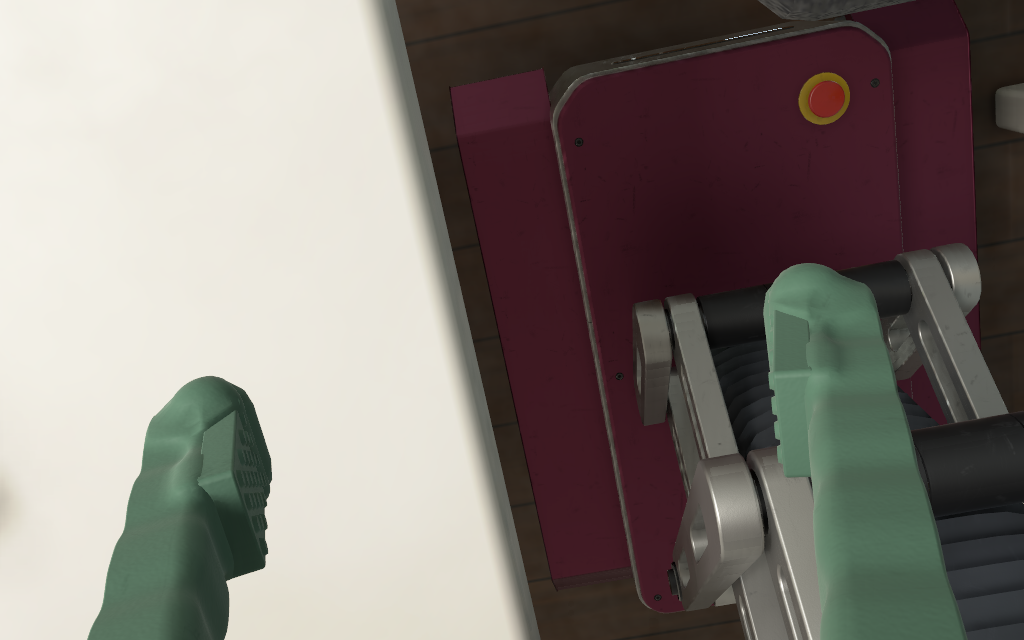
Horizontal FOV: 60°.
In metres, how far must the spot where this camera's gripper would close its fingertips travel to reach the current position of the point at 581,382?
0.837

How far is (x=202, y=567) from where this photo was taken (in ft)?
0.390

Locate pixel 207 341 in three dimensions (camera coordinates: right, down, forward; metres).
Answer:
(-0.124, 0.009, 0.365)

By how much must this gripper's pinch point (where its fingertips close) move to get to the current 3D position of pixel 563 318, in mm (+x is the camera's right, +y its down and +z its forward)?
(57, -13, 807)

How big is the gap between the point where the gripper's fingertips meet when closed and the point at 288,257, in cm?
20.4

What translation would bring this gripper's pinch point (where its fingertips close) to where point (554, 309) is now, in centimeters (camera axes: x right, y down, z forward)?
(4.7, -2.3, 80.4)

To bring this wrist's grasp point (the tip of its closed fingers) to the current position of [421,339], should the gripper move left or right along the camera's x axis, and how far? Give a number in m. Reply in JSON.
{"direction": "left", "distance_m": 0.037}

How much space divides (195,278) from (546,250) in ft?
2.050

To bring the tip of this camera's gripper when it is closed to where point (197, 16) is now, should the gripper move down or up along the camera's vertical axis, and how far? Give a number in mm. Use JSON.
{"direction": "up", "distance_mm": 121}

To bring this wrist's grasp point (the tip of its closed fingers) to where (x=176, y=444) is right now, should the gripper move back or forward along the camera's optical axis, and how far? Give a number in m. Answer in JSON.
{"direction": "back", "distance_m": 0.020}

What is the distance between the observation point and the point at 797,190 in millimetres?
867

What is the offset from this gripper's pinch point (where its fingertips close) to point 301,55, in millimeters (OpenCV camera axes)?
(-77, -108, 155)

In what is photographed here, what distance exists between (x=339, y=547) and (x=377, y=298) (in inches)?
4.66

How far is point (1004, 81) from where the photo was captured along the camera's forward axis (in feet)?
3.584

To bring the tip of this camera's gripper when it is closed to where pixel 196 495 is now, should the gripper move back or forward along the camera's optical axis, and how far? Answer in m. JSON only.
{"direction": "back", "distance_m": 0.038}

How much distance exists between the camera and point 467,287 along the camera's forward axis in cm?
117.8

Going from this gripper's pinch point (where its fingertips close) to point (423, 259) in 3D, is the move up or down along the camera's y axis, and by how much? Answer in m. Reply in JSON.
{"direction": "up", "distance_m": 0.035}

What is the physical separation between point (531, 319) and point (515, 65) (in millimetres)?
326

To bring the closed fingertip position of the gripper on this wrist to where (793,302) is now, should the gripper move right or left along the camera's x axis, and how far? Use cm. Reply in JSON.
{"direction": "right", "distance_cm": 4.8}

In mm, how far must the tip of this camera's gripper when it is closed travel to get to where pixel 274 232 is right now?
205
